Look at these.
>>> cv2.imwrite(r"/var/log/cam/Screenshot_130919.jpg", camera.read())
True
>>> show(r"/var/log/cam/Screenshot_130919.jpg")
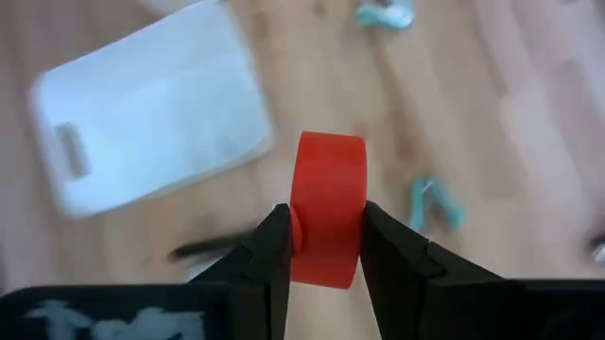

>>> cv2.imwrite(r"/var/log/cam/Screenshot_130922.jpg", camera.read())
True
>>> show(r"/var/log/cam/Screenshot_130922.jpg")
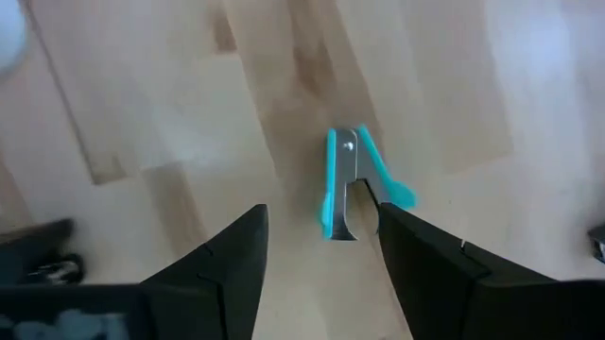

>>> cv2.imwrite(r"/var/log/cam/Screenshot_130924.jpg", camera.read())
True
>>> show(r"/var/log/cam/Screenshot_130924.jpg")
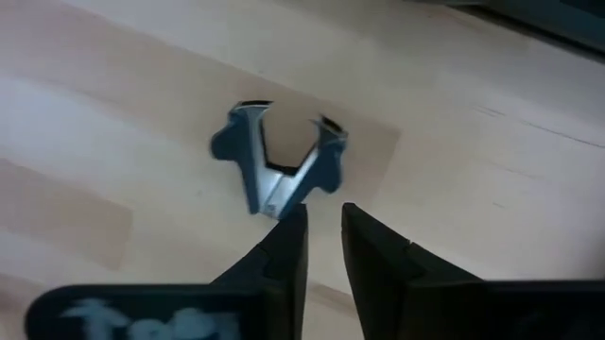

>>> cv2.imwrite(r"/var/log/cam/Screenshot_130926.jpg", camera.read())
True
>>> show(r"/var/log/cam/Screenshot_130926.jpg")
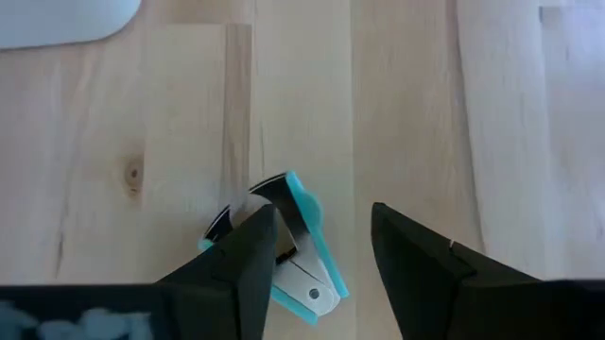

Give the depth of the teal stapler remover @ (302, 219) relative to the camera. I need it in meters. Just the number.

0.122

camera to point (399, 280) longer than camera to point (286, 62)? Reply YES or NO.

NO.

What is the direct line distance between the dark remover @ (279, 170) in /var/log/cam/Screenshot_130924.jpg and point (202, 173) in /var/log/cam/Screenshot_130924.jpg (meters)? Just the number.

0.044

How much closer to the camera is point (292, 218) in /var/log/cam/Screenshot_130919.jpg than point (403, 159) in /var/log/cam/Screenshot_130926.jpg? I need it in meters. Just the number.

0.031

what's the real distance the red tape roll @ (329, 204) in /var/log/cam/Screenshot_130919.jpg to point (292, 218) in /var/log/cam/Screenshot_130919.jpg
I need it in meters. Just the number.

0.017

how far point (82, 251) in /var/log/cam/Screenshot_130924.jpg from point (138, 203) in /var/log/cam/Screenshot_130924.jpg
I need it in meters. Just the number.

0.053

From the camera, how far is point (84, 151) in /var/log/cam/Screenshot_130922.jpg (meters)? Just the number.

0.151

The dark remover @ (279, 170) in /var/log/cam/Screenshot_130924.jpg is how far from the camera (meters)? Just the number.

0.136

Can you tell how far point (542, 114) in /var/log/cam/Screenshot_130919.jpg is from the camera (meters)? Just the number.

0.300

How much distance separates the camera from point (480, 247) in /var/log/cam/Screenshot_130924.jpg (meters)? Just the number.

0.147

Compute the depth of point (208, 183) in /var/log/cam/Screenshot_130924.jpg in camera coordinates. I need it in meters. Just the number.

0.155

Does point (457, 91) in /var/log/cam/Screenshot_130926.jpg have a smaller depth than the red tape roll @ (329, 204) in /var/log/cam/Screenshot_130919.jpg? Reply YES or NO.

NO.

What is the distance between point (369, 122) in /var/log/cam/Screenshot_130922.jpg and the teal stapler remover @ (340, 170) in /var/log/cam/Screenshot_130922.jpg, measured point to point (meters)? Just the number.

0.033

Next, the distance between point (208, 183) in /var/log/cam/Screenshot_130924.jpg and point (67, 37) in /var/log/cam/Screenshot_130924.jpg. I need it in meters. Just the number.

0.096

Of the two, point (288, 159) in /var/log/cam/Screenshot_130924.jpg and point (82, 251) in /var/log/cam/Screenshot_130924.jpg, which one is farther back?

point (82, 251) in /var/log/cam/Screenshot_130924.jpg

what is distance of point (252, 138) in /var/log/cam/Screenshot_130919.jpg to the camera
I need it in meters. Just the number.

0.332

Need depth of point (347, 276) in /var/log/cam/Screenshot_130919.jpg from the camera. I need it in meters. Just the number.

0.118

